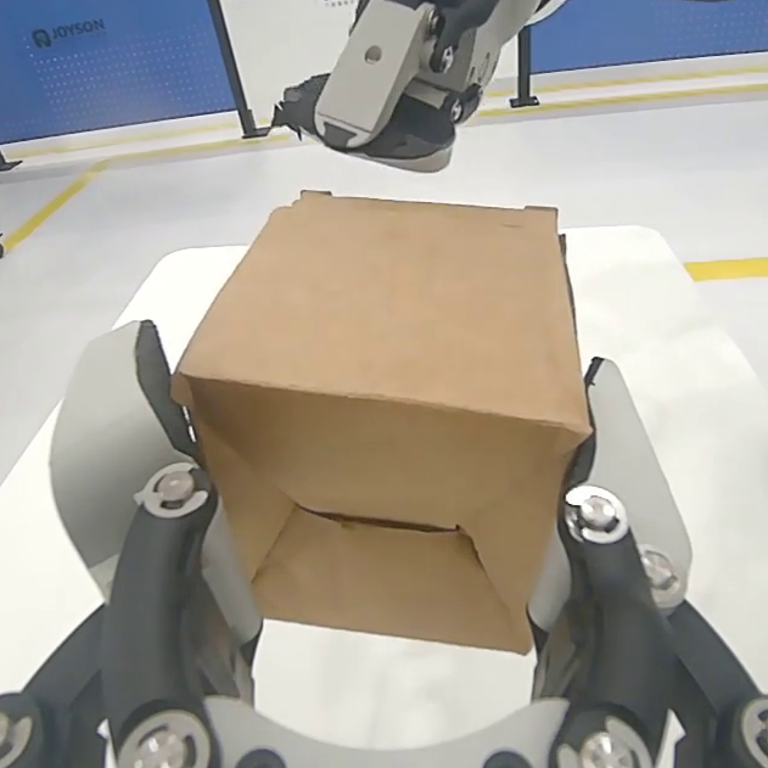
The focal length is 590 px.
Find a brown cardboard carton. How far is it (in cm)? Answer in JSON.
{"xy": [391, 302], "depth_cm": 12.6}
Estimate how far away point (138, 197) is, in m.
2.585
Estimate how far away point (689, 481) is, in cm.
39.0
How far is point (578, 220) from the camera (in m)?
1.950
